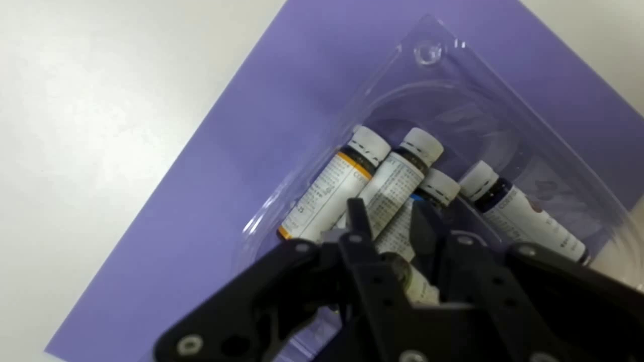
depth of the orange-banded bottle:
196 millimeters
sensor-to-purple mat at (201,201) distance:
215 millimeters
the point at (243,57) ↔ the point at (565,57) distance:
196 millimeters
